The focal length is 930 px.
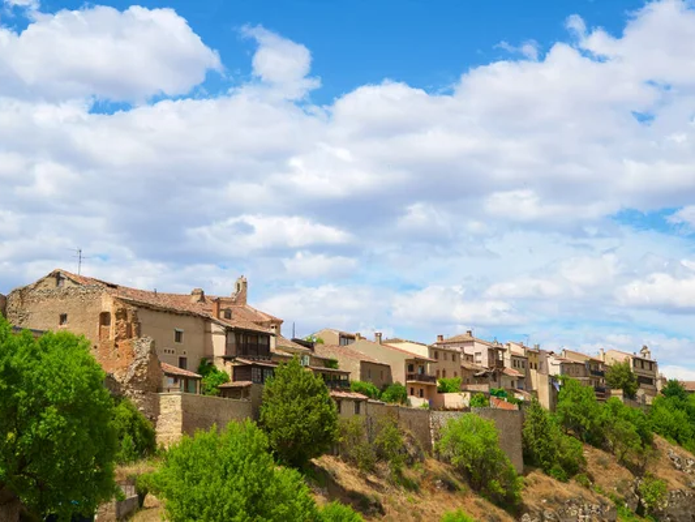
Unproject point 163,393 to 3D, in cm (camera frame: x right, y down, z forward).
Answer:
(-1078, 777, 5451)

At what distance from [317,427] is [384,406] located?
15.2 metres

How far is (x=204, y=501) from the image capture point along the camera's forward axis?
4087cm

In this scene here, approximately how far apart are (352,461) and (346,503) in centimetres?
570

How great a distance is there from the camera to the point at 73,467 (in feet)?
121

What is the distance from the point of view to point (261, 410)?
5789cm

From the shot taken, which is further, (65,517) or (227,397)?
(227,397)

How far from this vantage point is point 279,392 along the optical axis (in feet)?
190

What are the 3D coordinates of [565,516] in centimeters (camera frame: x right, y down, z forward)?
(1832, 2145, 7806)

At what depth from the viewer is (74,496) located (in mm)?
37069

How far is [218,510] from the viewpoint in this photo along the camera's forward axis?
4058 cm

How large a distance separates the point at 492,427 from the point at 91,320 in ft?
113

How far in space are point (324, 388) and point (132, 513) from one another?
1743 cm

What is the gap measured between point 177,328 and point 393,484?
1868 centimetres

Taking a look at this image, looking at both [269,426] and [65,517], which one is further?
[269,426]

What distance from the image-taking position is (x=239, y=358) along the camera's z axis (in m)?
65.5

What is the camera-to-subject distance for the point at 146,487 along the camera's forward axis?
4572cm

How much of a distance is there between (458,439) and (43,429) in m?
44.6

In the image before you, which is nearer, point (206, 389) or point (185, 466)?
point (185, 466)

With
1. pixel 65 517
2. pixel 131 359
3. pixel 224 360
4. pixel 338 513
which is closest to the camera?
pixel 65 517

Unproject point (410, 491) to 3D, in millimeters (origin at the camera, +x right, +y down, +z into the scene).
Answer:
(4507, 16576, 66859)

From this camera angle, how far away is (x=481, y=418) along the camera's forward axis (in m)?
78.8

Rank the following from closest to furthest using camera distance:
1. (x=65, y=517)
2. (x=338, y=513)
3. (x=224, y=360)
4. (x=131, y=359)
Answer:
(x=65, y=517)
(x=338, y=513)
(x=131, y=359)
(x=224, y=360)
